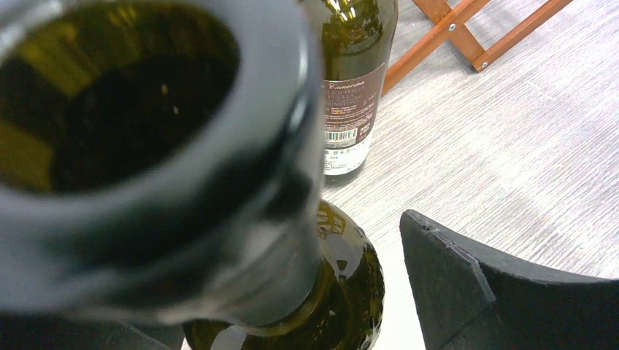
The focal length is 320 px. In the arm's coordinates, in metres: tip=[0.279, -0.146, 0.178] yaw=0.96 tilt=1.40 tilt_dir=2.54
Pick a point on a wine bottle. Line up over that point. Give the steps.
Wine bottle: at (353, 23)
Going straight down, the gripper lands at: (316, 285)
Offset right in the image ~ 0.028 m
Offset up in the image ~ 0.096 m
Image right, in the arm's axes = (cos(yaw), sin(yaw)) = (cos(0.96), sin(0.96)) = (0.574, 0.819)
Image up, in the arm's axes = (-sin(yaw), cos(yaw)) = (-0.819, 0.574)
Move = offset right * image right + offset up * image up = 0.028 * (0.574, 0.819) + 0.096 * (-0.819, 0.574) = (-0.063, 0.078) m
Target = tip + move = (0.279, -0.146) + (-0.063, 0.078) = (0.216, -0.068) m
Length of the move = sqrt((-0.063)**2 + 0.078**2) = 0.100 m
Lined up already (within 0.02 m)? 0.100 >= 0.02, so no
